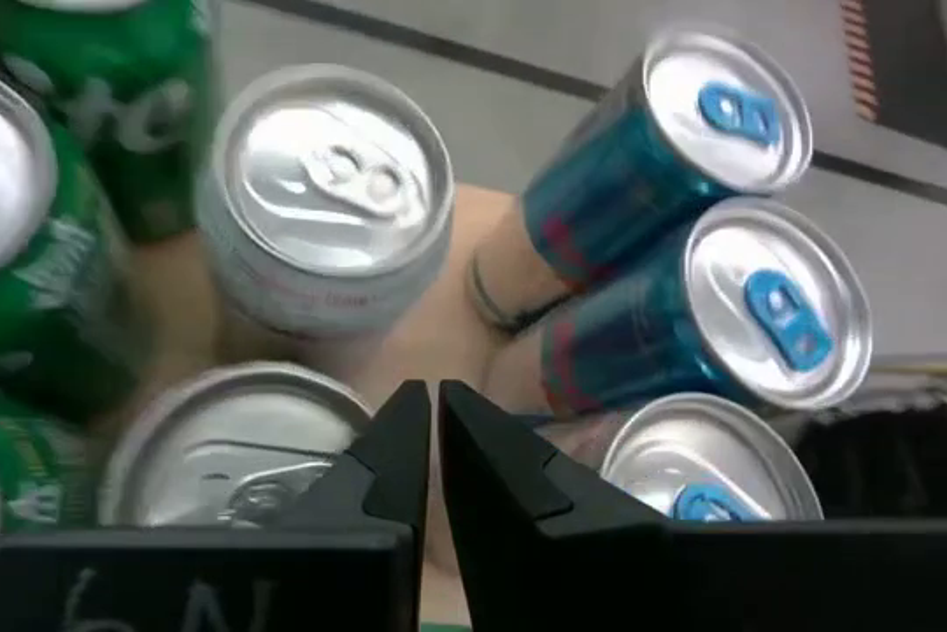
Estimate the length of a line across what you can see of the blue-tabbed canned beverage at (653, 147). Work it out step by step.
Real size ≈ 10.5 cm
Edges: (493, 232), (788, 76)
Apparent size = sqrt((788 - 493)^2 + (232 - 76)^2) = 334 px
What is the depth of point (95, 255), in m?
0.132
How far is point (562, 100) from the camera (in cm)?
164.3
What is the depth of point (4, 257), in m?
0.107
